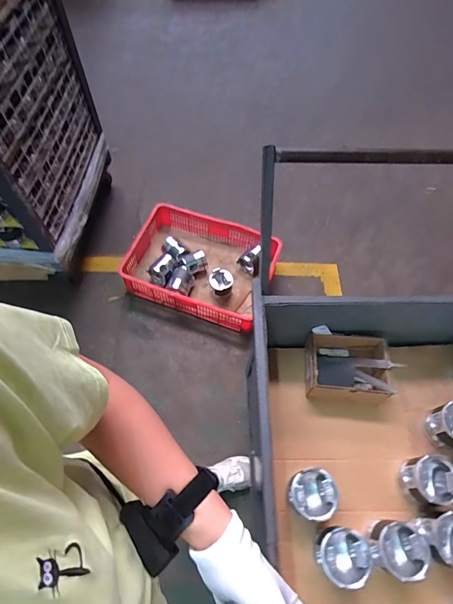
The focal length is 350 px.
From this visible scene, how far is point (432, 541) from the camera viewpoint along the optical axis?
0.730 meters

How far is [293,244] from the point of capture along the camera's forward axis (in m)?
1.907

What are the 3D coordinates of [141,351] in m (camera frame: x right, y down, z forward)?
(-0.353, 0.205, 1.465)

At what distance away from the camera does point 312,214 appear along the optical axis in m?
1.903

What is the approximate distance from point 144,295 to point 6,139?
2.425ft

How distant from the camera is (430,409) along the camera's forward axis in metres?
0.927

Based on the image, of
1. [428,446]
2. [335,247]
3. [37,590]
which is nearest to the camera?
[37,590]

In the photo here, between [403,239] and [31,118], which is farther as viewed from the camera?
[403,239]

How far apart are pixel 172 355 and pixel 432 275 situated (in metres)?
1.263

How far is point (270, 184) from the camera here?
791mm

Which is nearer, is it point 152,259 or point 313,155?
point 313,155

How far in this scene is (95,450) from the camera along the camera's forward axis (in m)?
0.368

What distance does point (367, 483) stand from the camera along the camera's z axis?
84.1 cm

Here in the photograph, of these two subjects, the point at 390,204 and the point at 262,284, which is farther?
the point at 390,204

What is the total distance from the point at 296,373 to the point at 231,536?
686 millimetres

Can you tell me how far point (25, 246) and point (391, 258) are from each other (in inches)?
63.55

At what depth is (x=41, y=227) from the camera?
118.4cm

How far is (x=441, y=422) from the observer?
0.838 metres

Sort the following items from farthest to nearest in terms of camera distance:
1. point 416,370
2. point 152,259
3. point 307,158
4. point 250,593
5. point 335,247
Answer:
point 335,247 → point 152,259 → point 416,370 → point 307,158 → point 250,593

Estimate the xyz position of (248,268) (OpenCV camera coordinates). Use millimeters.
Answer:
(103, -153, 1631)

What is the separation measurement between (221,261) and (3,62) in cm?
101.2

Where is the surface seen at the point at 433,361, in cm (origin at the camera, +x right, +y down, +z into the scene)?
(60.5, 17.4, 103.4)

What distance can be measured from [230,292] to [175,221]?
0.463 m
